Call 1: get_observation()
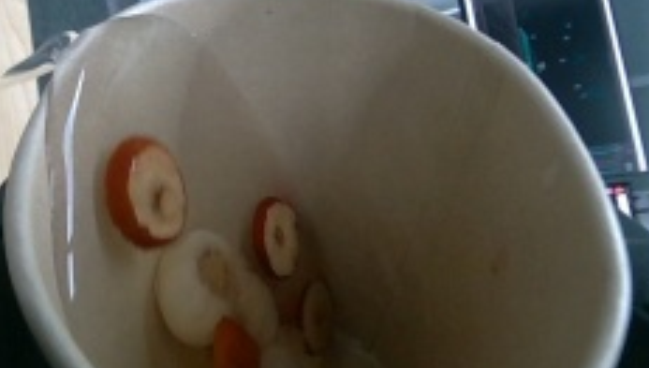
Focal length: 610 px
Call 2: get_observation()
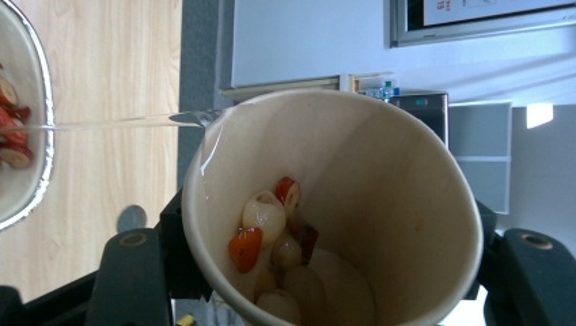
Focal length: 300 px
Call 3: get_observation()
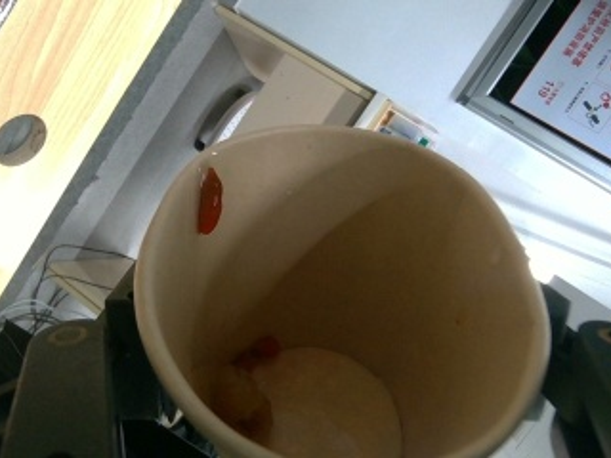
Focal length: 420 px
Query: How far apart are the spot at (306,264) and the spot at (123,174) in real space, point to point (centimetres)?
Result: The estimated distance from the spot at (123,174) to the spot at (306,264) is 162.2 cm.
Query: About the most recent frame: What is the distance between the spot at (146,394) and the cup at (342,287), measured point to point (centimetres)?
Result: The real-world distance between the spot at (146,394) and the cup at (342,287) is approximately 8.5 cm.
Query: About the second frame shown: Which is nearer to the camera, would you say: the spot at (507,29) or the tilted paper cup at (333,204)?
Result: Weighing the spot at (507,29) against the tilted paper cup at (333,204) for camera distance, the nearer is the tilted paper cup at (333,204).
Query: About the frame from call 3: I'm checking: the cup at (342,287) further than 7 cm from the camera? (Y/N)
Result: Y
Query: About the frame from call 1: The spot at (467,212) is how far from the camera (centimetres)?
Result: Seen from the camera, the spot at (467,212) lies at a depth of 10.1 cm.
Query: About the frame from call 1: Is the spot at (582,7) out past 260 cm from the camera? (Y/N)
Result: N
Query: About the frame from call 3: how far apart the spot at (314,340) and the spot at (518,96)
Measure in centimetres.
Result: The straight-line distance between the spot at (314,340) and the spot at (518,96) is 143.0 cm.
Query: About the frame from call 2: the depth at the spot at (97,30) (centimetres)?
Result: The spot at (97,30) appears at a camera distance of 35.0 cm.
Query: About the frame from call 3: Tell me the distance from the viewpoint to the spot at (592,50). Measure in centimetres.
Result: The spot at (592,50) lies at roughly 132.3 cm from the camera.
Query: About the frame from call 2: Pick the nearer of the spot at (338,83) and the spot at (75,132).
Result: Out of the spot at (338,83) and the spot at (75,132), closest to the camera is the spot at (75,132).
